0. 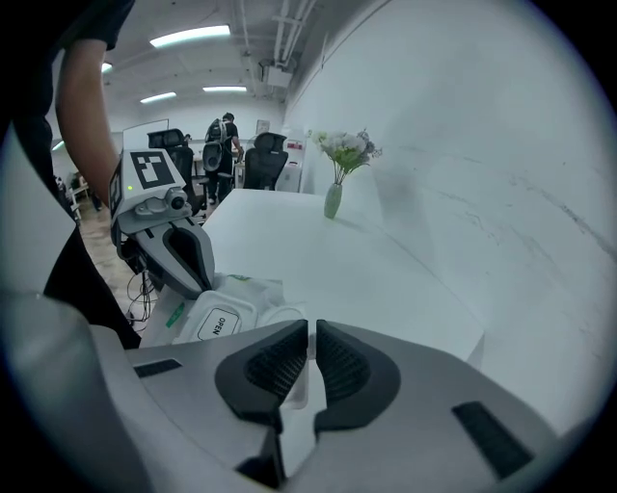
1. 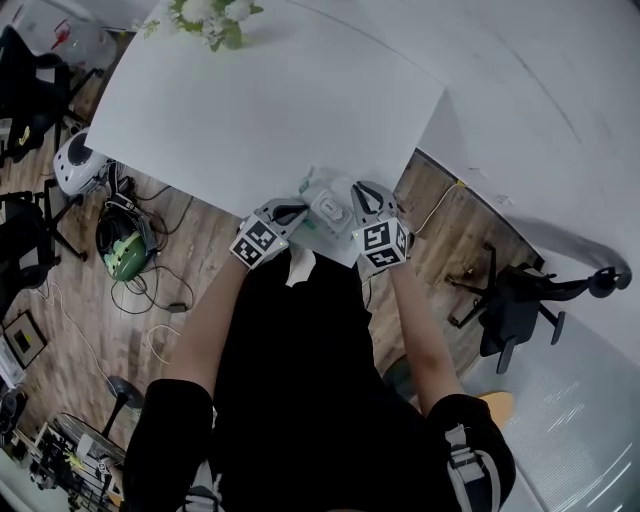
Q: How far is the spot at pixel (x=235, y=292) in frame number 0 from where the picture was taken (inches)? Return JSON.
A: {"result_in": 6.4}
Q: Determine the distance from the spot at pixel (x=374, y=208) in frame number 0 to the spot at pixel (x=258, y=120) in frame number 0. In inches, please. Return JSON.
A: {"result_in": 240.6}
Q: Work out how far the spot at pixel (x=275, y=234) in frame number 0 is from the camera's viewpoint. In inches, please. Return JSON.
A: {"result_in": 15.6}
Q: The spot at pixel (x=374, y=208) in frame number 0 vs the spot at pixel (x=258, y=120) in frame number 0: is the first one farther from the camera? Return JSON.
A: {"result": false}
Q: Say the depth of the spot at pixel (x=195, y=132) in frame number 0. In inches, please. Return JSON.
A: {"result_in": 138.8}
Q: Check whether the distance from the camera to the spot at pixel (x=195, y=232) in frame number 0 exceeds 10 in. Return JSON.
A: {"result": false}
